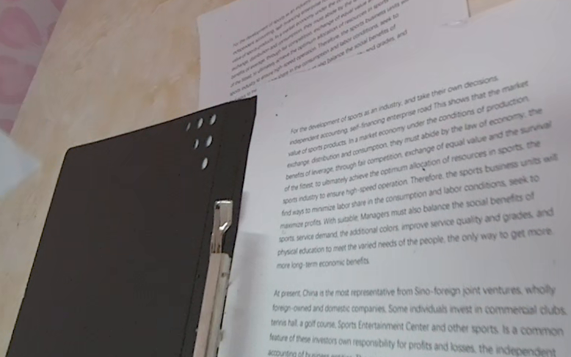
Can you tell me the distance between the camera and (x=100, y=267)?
39.7cm

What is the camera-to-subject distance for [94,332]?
37.6cm

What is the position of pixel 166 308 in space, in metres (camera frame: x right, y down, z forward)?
(-0.068, 0.071, 0.327)

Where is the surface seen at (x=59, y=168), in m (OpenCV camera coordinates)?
(-0.205, -0.012, 0.506)

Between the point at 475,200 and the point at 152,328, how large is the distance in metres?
0.219

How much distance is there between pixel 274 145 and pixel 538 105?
15.3 centimetres

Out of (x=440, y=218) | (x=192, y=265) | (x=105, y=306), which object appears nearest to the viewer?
(x=440, y=218)

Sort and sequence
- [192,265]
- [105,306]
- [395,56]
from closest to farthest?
[395,56], [192,265], [105,306]

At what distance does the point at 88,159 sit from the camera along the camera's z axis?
470 millimetres

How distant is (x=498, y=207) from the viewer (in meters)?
0.187

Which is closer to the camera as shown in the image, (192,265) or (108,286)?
(192,265)

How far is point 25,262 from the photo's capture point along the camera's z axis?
500 mm

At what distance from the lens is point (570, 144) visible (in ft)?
0.567

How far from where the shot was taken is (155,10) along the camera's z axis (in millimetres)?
476

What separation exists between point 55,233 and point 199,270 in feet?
0.694

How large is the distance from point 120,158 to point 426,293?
0.300 metres

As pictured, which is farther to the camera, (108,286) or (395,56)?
(108,286)

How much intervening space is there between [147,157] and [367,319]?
0.236m

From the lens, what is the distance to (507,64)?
0.199m

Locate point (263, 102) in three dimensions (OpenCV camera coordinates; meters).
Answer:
(-0.012, -0.045, 0.311)

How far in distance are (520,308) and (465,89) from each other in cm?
9.0

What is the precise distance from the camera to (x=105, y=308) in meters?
0.376
